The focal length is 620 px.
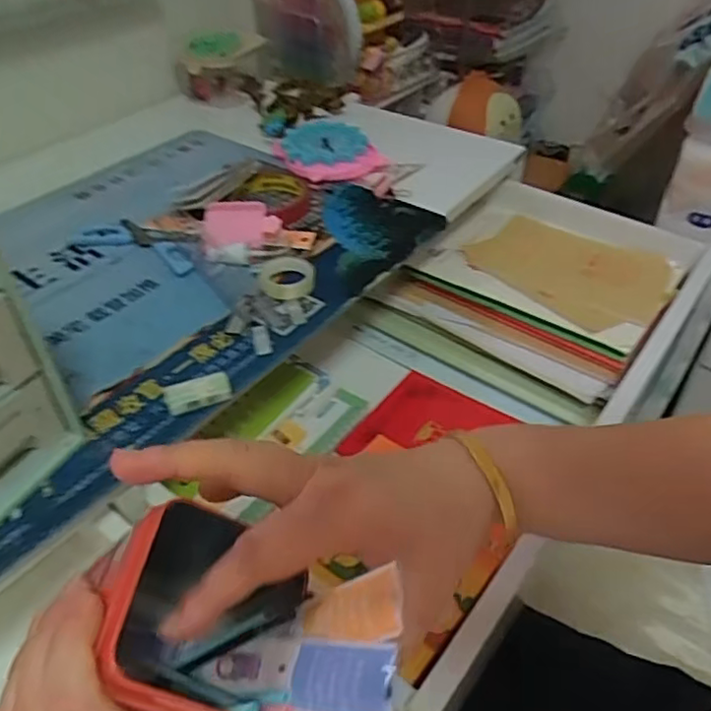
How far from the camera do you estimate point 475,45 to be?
3.332ft

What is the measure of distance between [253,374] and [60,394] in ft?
0.454

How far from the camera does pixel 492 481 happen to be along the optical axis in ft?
0.934

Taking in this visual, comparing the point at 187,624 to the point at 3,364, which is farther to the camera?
the point at 3,364

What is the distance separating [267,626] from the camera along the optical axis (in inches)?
9.98

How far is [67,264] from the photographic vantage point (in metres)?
0.585

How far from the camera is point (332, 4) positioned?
85.6 cm

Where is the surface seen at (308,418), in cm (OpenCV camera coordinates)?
(-4.5, 6.0, 59.1)

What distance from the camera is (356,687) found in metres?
0.209

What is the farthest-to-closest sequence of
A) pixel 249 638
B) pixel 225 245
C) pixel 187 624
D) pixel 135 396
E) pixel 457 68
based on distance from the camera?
pixel 457 68, pixel 225 245, pixel 135 396, pixel 249 638, pixel 187 624

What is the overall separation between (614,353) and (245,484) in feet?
1.412

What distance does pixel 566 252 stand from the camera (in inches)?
27.09

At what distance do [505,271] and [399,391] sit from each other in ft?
0.587

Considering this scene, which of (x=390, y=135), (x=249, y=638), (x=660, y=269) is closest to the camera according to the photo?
(x=249, y=638)

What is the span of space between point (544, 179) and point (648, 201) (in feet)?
0.647

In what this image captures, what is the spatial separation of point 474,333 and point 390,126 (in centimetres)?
33.4

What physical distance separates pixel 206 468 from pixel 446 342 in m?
0.431

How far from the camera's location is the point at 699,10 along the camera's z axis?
92.5 cm

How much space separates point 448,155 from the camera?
0.792 m

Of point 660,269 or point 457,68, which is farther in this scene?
point 457,68

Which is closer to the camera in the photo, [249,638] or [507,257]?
[249,638]

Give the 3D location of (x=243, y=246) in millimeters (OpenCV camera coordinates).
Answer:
(-103, -100, 569)

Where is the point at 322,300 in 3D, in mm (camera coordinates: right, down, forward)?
(-29, -47, 536)
